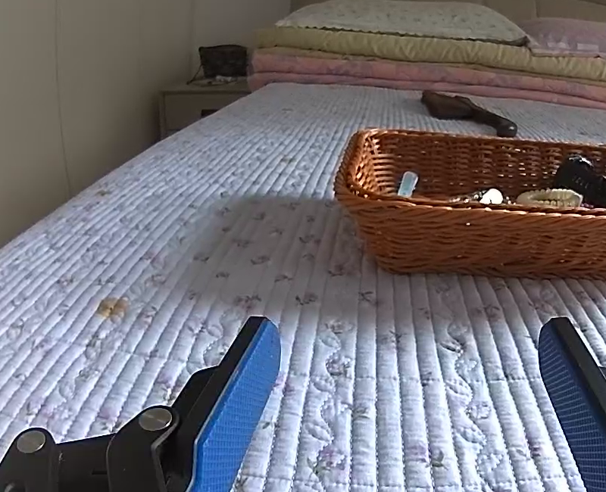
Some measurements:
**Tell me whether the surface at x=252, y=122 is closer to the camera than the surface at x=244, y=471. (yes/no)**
No.

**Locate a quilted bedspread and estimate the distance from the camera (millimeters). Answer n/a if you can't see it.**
x=348, y=402, 212 millimetres

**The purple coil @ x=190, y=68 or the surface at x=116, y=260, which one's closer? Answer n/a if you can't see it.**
n/a

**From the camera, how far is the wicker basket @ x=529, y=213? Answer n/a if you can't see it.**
Approx. 249 millimetres.

